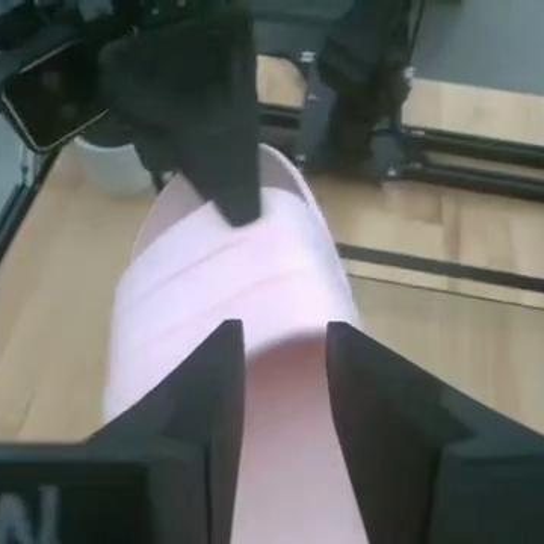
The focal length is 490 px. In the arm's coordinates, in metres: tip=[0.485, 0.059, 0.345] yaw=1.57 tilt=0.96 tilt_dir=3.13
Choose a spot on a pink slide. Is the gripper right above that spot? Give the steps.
Pink slide: pixel (212, 272)
Spot straight below the gripper: (236, 536)
Gap right in the picture ≈ -0.016 m
Gap up in the picture ≈ 0.049 m
Picture right, in the arm's axes = (cos(yaw), sin(yaw)) = (cos(1.57), sin(1.57)) = (0.001, 1.000)
Picture up, in the arm's axes = (-sin(yaw), cos(yaw)) = (-1.000, 0.001)
Move = gap right * picture right + gap up * picture up = -0.016 * (0.001, 1.000) + 0.049 * (-1.000, 0.001) = (-0.049, -0.016) m
Goal = tip + move = (0.485, 0.059) + (-0.049, -0.016) = (0.436, 0.043) m
Length of the move = sqrt((-0.049)^2 + (-0.016)^2) = 0.052 m
Lined up (within 0.02 m)? 0.052 >= 0.02, so no
